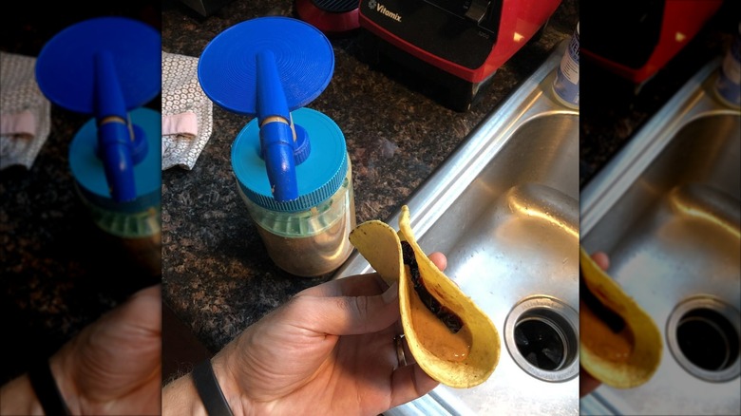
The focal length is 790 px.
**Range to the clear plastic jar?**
approximately 68.9 centimetres

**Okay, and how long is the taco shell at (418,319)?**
approximately 13.9 centimetres

